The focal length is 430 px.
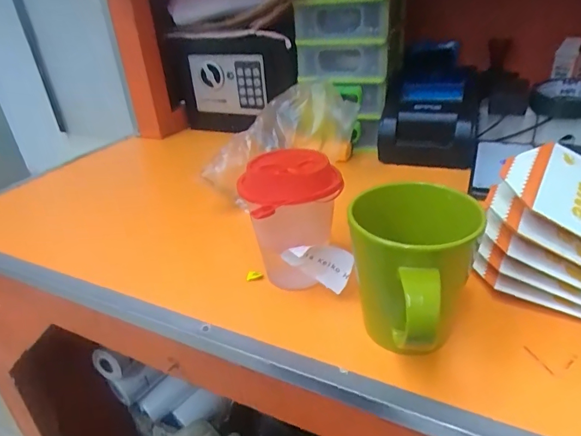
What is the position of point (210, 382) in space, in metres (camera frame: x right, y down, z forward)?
(-0.070, 0.143, 0.374)

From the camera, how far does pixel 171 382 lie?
0.855 meters

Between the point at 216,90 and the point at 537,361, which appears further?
the point at 216,90

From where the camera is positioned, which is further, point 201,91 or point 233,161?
point 201,91

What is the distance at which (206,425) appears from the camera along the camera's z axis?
855mm

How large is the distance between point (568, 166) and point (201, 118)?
650 mm

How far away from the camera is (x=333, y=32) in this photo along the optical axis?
2.004ft

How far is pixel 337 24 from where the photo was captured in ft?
1.950

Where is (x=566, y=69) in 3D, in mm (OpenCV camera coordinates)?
(447, -241, 696)

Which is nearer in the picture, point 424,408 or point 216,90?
point 424,408

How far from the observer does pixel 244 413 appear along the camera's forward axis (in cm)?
89.0

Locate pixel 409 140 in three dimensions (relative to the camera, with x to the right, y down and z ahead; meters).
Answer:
(0.169, -0.110, 0.610)

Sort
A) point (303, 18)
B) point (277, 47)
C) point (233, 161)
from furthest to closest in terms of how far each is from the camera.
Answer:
point (277, 47)
point (303, 18)
point (233, 161)

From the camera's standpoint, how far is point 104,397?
814mm

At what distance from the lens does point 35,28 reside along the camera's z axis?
1191 millimetres

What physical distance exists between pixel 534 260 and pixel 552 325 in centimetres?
5.1

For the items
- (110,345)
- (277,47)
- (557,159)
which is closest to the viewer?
(557,159)

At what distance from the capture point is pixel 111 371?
768mm

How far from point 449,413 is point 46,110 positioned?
1.604 metres

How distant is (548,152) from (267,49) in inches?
18.25

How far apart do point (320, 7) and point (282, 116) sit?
171 millimetres

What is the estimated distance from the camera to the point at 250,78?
72.5 cm

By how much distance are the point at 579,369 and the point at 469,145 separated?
1.129ft
